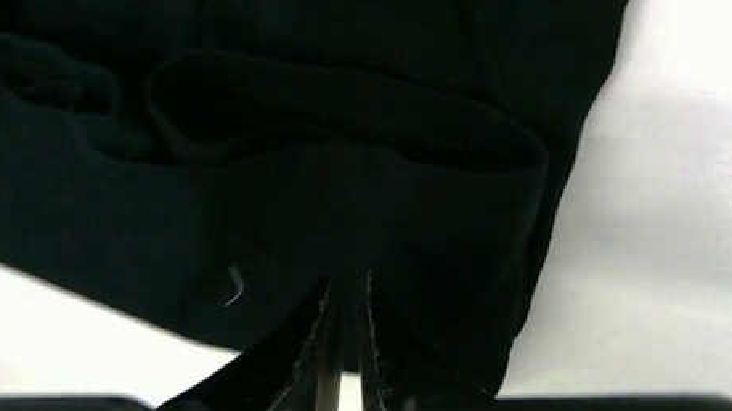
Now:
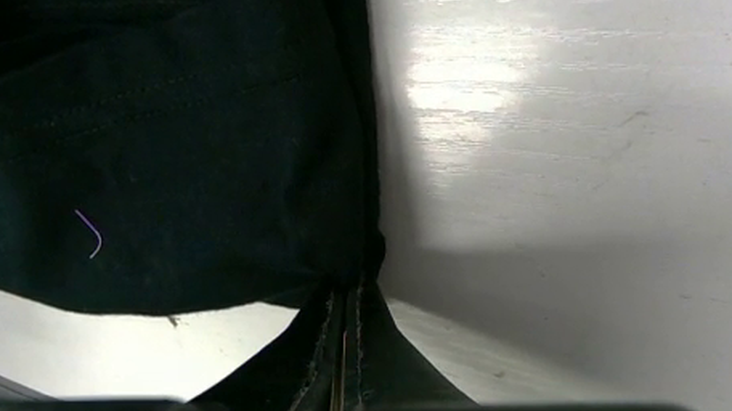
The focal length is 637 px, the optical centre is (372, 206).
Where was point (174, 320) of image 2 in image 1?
out of view
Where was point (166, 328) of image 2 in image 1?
out of view
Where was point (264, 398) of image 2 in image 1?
on the gripper
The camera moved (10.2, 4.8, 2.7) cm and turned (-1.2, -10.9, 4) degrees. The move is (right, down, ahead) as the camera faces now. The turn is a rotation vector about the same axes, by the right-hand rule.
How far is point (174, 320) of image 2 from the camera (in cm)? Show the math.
Match in image 1: out of view, so can't triangulate
Depth by eye ≈ 20.6 cm
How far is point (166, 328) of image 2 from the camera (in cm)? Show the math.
Match in image 1: out of view, so can't triangulate
Depth by eye ≈ 21.1 cm
